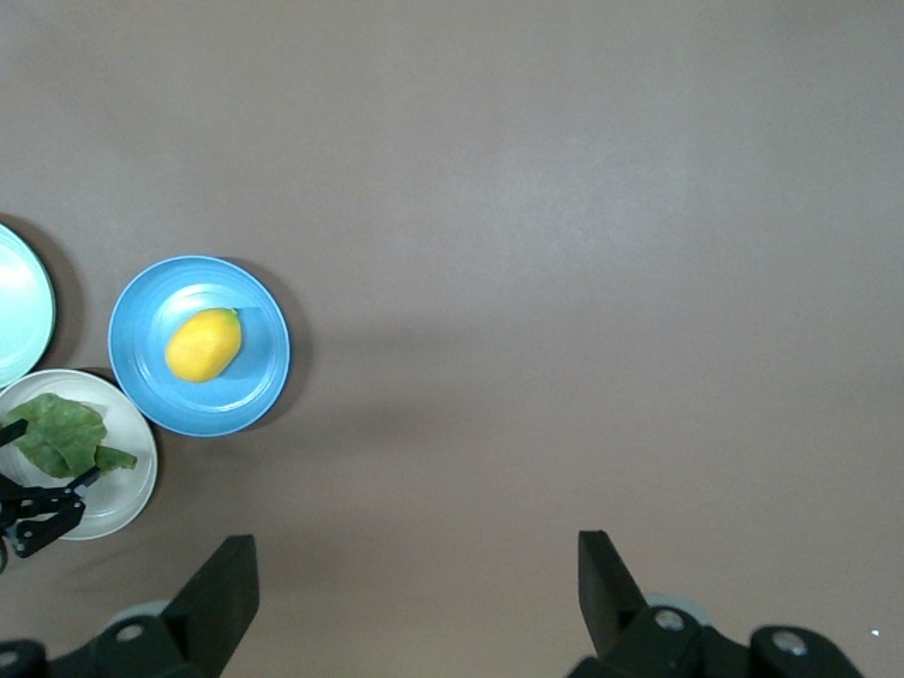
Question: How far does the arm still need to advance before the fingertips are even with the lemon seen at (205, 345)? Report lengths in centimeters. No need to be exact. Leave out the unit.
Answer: 38

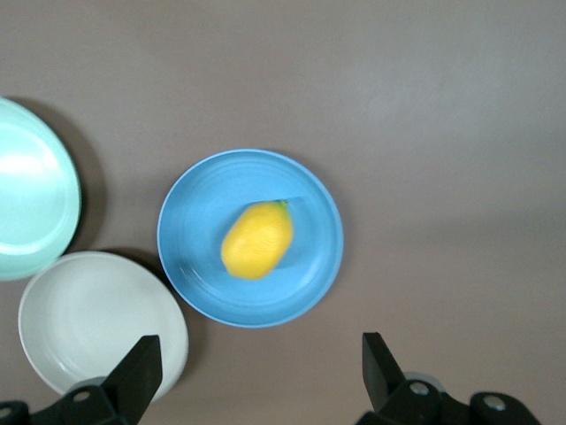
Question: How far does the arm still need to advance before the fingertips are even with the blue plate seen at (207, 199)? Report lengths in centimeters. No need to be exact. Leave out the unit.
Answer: 21

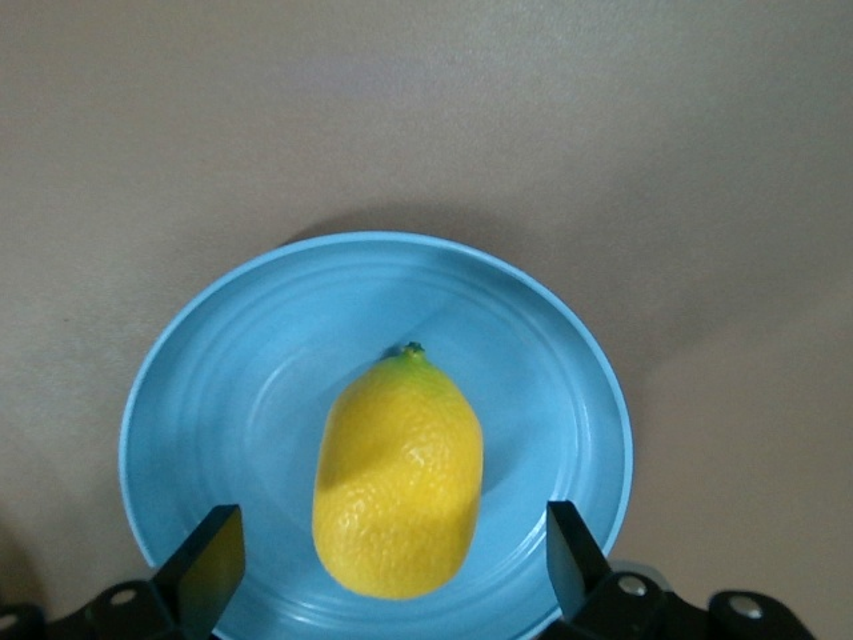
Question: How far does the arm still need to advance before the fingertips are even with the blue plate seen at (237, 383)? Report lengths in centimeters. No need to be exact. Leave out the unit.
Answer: 4

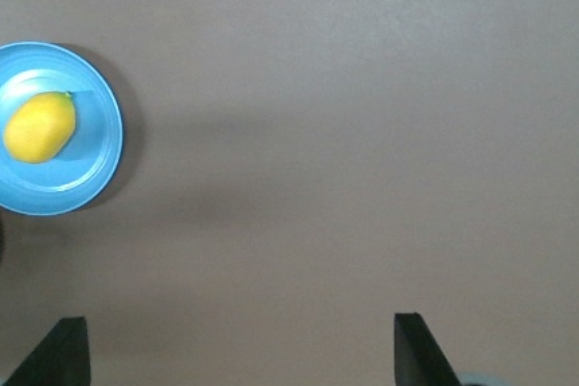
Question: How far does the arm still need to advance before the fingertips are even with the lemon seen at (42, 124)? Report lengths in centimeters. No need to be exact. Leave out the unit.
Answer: 37

